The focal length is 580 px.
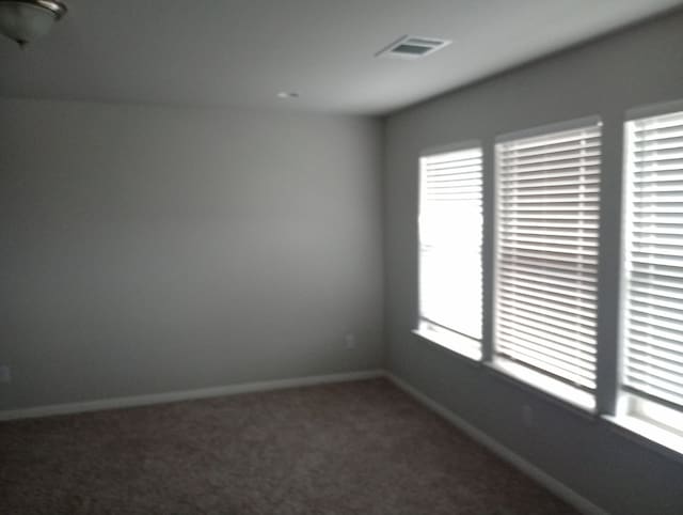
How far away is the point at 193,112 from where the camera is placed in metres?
4.78

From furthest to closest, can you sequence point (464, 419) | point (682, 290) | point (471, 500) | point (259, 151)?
point (259, 151) > point (464, 419) > point (471, 500) > point (682, 290)

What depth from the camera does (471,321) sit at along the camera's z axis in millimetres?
4180

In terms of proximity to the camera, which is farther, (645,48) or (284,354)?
(284,354)

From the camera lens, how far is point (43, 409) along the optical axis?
180 inches

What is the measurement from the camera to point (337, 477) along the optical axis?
11.6 ft

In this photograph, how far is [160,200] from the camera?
475 cm

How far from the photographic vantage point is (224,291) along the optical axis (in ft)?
16.4

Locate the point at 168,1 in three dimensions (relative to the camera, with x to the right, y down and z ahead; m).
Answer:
(-0.69, -1.02, 2.32)

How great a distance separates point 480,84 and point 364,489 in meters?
2.68

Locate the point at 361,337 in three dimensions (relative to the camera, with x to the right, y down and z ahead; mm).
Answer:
(187, 751, 5461)

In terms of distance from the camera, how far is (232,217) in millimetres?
4969

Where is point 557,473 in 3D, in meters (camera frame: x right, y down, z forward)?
(1.23, 1.23, 3.29)

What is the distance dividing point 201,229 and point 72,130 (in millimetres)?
1237

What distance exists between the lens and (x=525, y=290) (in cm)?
351

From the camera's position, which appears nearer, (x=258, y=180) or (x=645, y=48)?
(x=645, y=48)

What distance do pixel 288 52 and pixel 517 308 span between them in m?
2.03

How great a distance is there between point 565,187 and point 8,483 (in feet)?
12.0

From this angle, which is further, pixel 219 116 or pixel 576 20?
pixel 219 116

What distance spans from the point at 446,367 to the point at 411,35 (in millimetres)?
2555

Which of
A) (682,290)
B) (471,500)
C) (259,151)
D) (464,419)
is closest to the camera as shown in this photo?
(682,290)

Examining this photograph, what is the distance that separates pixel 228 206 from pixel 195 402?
5.48 ft

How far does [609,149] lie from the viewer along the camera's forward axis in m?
2.85
